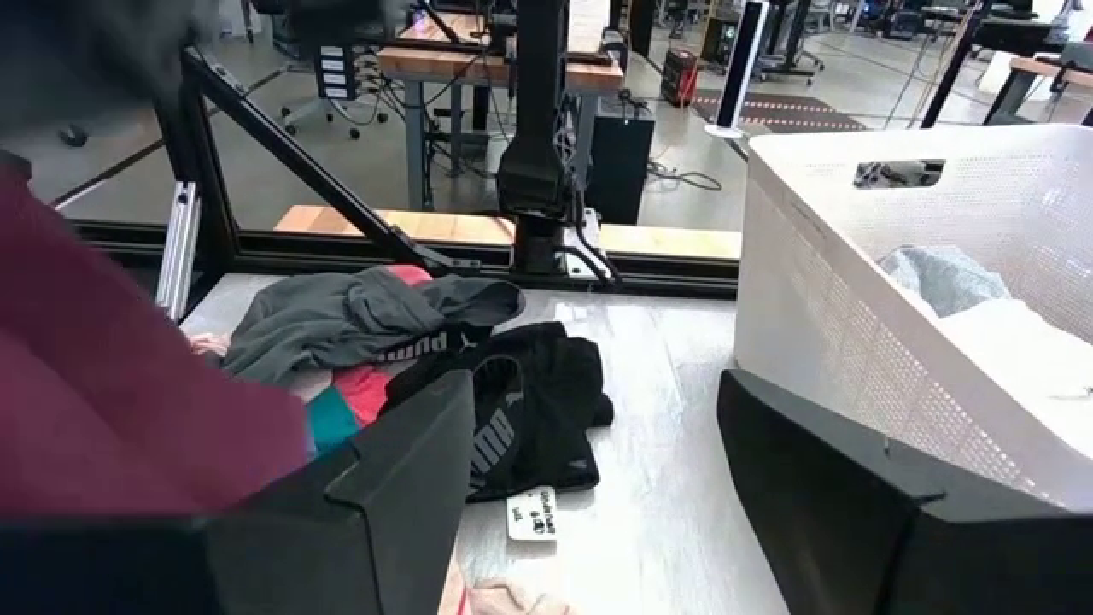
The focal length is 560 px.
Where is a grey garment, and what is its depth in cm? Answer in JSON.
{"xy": [325, 322], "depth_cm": 46.7}
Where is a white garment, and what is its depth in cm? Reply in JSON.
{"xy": [1030, 356], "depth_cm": 37.4}
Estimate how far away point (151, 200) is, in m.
2.502
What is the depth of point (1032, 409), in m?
0.200
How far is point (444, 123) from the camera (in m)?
2.926
